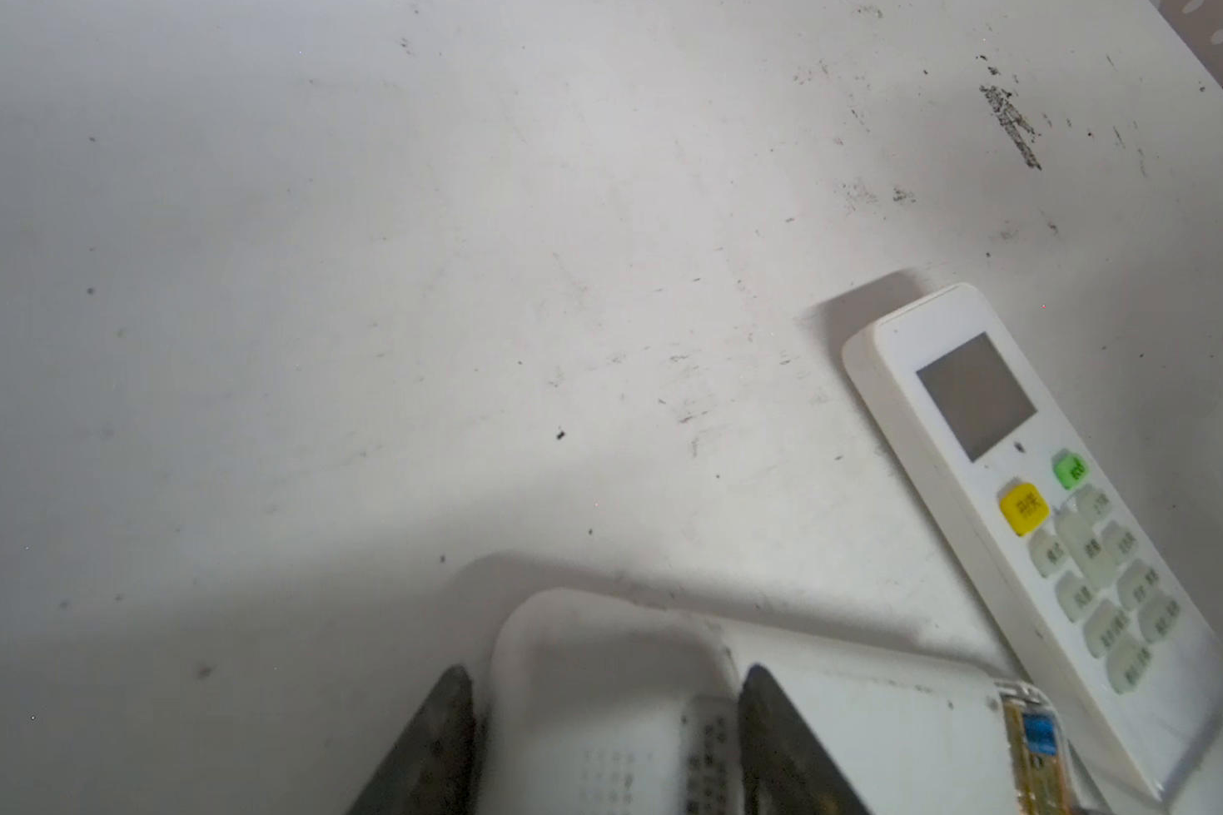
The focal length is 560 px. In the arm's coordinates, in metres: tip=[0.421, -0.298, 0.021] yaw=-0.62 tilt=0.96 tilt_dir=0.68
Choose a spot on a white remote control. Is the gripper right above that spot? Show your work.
White remote control: at (1114, 643)
Spot straight below the gripper: (597, 696)
Gap right in the image ≈ 0.131 m
Gap up in the image ≈ 0.008 m
Image right, in the arm's axes = (cos(yaw), sin(yaw)) = (cos(-0.62), sin(-0.62)) = (0.814, -0.581)
Image up, in the arm's axes = (-sin(yaw), cos(yaw)) = (0.581, 0.814)
Move = gap right · image right + gap up · image up = 0.131 · (0.814, -0.581) + 0.008 · (0.581, 0.814) = (0.111, -0.070) m
Target = tip + move = (0.421, -0.298) + (0.111, -0.070) = (0.532, -0.368) m
Length of the move = √(0.111² + (-0.070)²) = 0.131 m
Lined up (within 0.02 m)? 0.131 ≥ 0.02, so no
